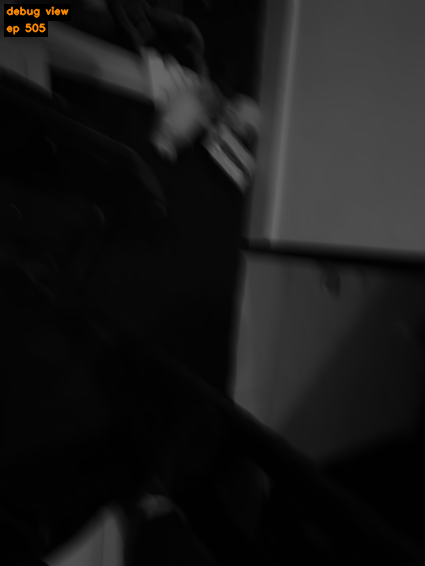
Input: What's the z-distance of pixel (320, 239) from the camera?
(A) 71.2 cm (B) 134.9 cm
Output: (A) 71.2 cm
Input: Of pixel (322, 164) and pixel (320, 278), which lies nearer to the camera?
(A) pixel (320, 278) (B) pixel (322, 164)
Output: (B) pixel (322, 164)
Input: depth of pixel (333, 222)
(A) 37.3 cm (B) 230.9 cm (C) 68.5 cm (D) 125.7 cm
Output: (C) 68.5 cm
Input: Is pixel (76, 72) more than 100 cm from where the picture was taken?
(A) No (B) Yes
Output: (A) No
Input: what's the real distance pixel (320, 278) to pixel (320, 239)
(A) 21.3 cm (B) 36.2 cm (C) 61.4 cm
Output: (B) 36.2 cm
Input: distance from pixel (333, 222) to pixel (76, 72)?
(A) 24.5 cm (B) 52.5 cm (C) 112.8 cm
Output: (B) 52.5 cm
